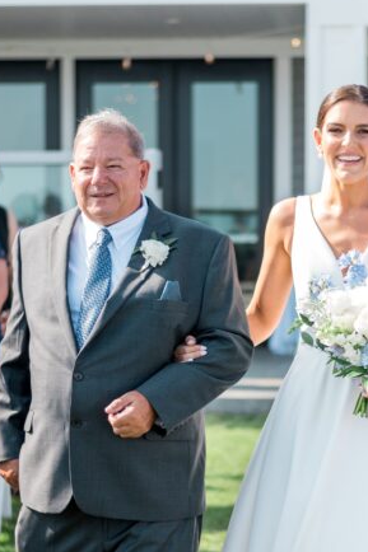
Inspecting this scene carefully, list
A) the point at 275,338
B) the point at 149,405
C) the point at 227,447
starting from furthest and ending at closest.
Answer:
1. the point at 275,338
2. the point at 227,447
3. the point at 149,405

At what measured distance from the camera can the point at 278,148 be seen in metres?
16.7

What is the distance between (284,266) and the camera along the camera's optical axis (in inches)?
192

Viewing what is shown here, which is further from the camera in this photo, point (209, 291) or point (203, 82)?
point (203, 82)

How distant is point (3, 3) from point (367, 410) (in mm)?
10401

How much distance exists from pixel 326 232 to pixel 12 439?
1178 millimetres

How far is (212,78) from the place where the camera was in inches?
665

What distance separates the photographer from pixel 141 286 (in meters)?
4.38

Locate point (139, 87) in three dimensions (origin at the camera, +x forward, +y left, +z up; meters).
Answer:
(16.97, 0.49, 2.09)

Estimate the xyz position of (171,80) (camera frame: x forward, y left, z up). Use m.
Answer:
(16.86, 0.14, 2.15)

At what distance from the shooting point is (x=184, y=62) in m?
16.9

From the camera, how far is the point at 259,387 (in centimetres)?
1342

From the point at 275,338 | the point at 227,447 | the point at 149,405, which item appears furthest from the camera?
the point at 275,338

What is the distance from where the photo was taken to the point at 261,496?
4.54 m

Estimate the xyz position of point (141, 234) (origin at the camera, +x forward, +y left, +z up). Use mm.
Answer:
(4458, 123, 121)

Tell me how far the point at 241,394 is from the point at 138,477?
8.62m

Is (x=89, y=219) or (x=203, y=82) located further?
(x=203, y=82)

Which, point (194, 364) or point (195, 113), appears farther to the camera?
point (195, 113)

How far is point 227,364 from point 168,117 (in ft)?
41.4

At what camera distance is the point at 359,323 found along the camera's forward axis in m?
4.23

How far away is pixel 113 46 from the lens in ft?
55.0

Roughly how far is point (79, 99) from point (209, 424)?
5.85m

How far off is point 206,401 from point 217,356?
134 millimetres
